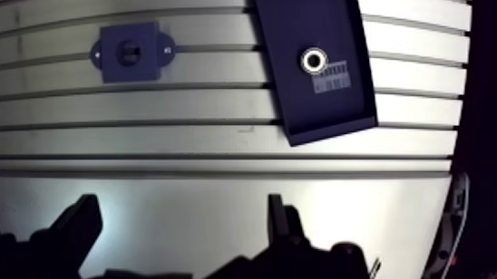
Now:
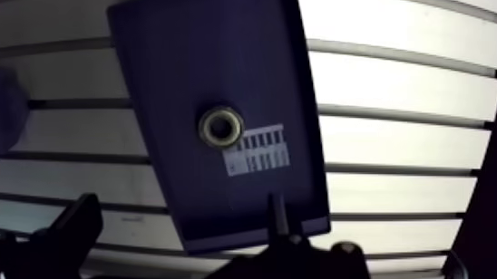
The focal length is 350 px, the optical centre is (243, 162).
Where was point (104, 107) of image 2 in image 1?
[236, 50]
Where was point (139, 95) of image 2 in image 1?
[264, 41]
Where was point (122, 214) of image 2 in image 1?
[239, 127]
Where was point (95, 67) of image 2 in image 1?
[232, 24]
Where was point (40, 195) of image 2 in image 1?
[173, 117]
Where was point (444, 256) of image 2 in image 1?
[450, 161]
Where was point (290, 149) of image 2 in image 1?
[351, 76]
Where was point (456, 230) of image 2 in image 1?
[454, 140]
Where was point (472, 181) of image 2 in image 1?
[460, 103]
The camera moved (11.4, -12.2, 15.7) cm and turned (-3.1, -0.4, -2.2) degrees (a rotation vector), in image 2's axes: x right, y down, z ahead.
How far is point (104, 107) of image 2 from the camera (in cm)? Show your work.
Same point in image 1: (236, 50)
Lens distortion: too large to triangulate
Depth ~ 26.8 cm
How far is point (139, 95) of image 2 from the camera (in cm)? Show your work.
Same point in image 1: (264, 41)
Lens distortion: too large to triangulate
Depth ~ 25.3 cm
